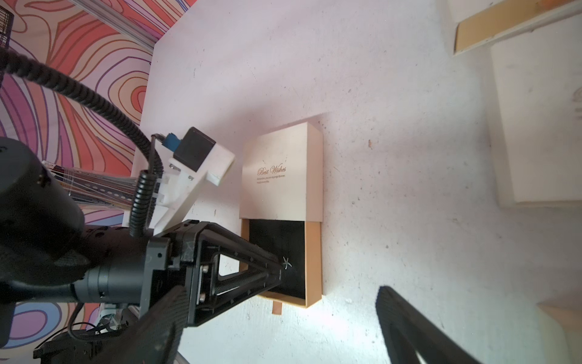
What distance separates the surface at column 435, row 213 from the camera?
0.162 m, roughly.
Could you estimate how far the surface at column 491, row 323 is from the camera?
0.135 m from the camera.
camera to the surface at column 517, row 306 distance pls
The depth is 0.129 m.
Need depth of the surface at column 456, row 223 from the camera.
Somewhere near 0.153 m.
